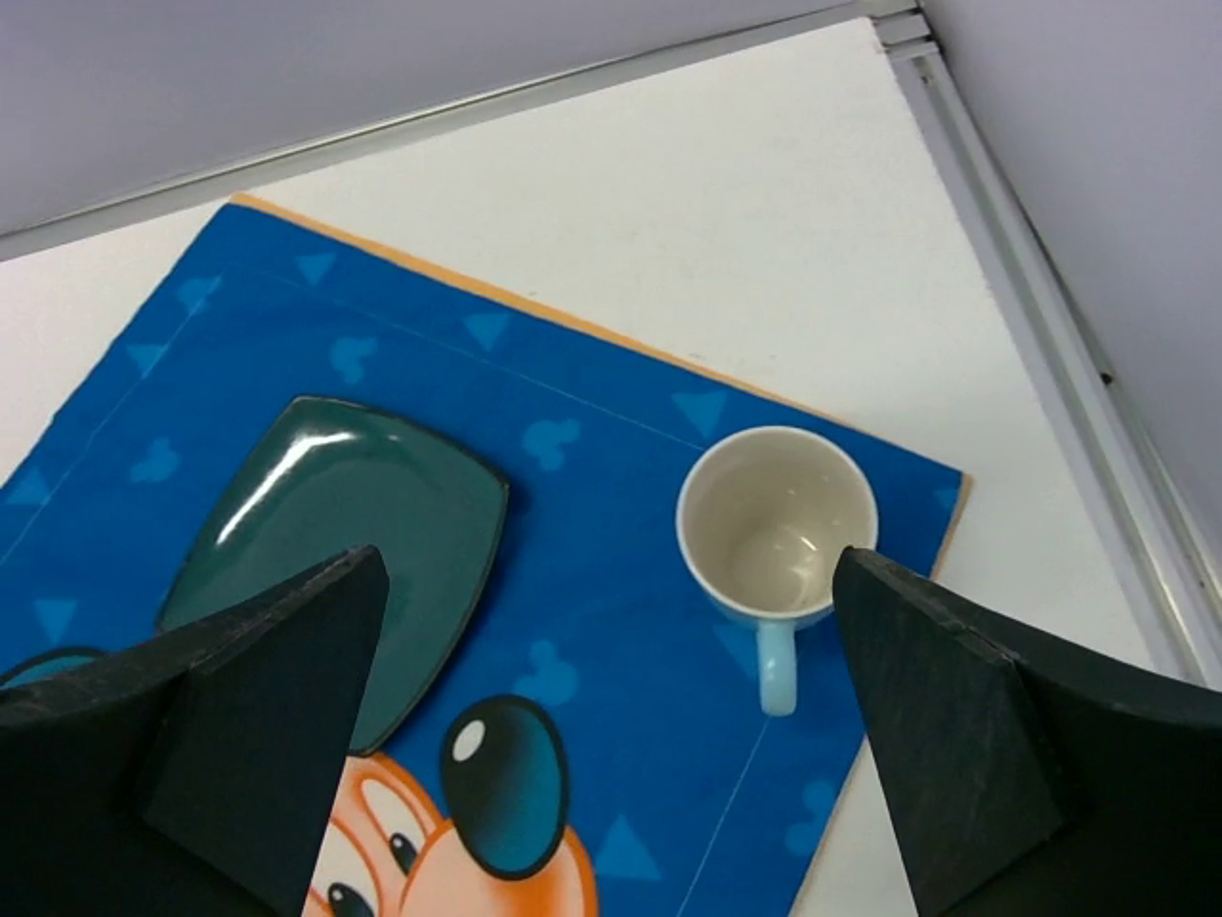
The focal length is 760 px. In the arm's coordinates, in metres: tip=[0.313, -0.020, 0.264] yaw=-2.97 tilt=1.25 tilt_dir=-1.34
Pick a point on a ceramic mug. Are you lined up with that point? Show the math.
Ceramic mug: pixel (774, 501)
Going straight down, the gripper lands at: (705, 687)
Offset right in the picture ≈ 0.041 m
Offset up in the picture ≈ 0.085 m
Picture right, in the arm's axes = (cos(yaw), sin(yaw)) = (cos(-2.97), sin(-2.97)) = (-0.985, -0.171)
Picture up, in the arm's axes = (-sin(yaw), cos(yaw)) = (0.171, -0.985)
Move = offset right * picture right + offset up * picture up = 0.041 * (-0.985, -0.171) + 0.085 * (0.171, -0.985) = (-0.026, -0.091) m
New position = tip + move = (0.313, -0.020) + (-0.026, -0.091) = (0.287, -0.111) m
Length of the move = sqrt((-0.026)^2 + (-0.091)^2) = 0.095 m
Lined up (within 0.02 m)? 0.095 >= 0.02, so no
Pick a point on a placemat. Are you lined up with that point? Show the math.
Placemat: pixel (701, 797)
Going straight down, the gripper lands at: (705, 687)
Offset right in the picture ≈ -0.004 m
Offset up in the picture ≈ -0.052 m
Picture right, in the arm's axes = (cos(yaw), sin(yaw)) = (cos(-2.97), sin(-2.97)) = (-0.985, -0.171)
Picture up, in the arm's axes = (-sin(yaw), cos(yaw)) = (0.171, -0.985)
Move = offset right * picture right + offset up * picture up = -0.004 * (-0.985, -0.171) + (-0.052) * (0.171, -0.985) = (-0.005, 0.052) m
New position = tip + move = (0.313, -0.020) + (-0.005, 0.052) = (0.308, 0.032) m
Length of the move = sqrt((-0.005)^2 + 0.052^2) = 0.052 m
Lined up (within 0.02 m)? 0.052 >= 0.02, so no
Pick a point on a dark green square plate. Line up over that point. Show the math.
Dark green square plate: pixel (340, 476)
Going straight down, the gripper lands at: (705, 687)
Offset right in the picture ≈ -0.214 m
Offset up in the picture ≈ 0.125 m
Picture right, in the arm's axes = (cos(yaw), sin(yaw)) = (cos(-2.97), sin(-2.97)) = (-0.985, -0.171)
Picture up, in the arm's axes = (-sin(yaw), cos(yaw)) = (0.171, -0.985)
Move = offset right * picture right + offset up * picture up = -0.214 * (-0.985, -0.171) + 0.125 * (0.171, -0.985) = (0.232, -0.087) m
New position = tip + move = (0.313, -0.020) + (0.232, -0.087) = (0.545, -0.107) m
Length of the move = sqrt(0.232^2 + (-0.087)^2) = 0.248 m
Lined up before the move (within 0.02 m)? 0.248 >= 0.02, so no
